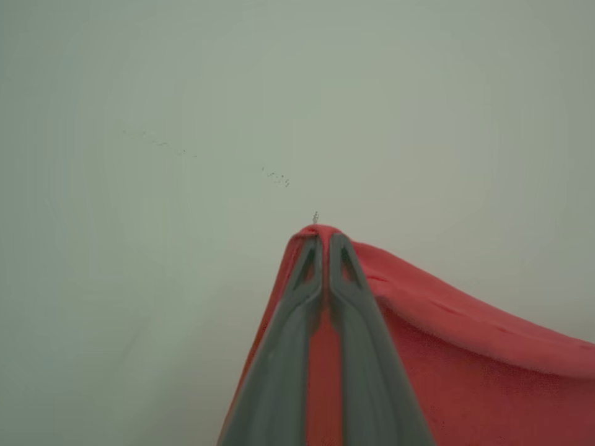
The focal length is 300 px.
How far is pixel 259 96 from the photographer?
0.215m

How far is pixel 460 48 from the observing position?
38.1 centimetres

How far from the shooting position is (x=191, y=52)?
0.663 ft

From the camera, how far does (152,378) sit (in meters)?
0.197

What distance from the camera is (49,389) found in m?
0.182

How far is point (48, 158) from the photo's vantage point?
0.578 feet

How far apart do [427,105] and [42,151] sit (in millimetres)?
393

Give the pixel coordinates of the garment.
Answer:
[483, 377]

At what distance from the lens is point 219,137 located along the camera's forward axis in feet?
0.652

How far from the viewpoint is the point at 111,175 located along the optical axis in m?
0.185

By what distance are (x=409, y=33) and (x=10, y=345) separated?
457mm

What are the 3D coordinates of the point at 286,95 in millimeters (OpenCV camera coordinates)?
(-8, -99, 238)

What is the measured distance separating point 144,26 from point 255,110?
8.6 cm

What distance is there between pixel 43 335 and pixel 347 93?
12.64 inches

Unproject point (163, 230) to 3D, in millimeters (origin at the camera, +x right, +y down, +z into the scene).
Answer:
(-82, 5, 193)

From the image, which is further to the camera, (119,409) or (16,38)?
(16,38)

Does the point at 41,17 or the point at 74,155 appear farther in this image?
the point at 41,17
